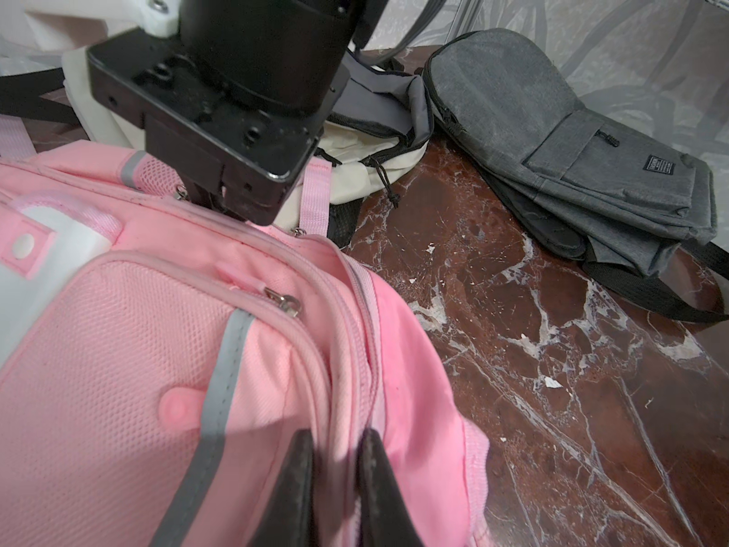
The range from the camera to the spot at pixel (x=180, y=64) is 9.7 centimetres.
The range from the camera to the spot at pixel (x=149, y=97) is 8.4 centimetres.
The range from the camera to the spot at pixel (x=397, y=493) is 6.5 centimetres.
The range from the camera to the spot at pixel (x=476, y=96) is 46.9 centimetres.
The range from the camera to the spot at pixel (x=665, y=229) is 35.7 centimetres.
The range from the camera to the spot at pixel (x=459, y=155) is 45.9 centimetres.
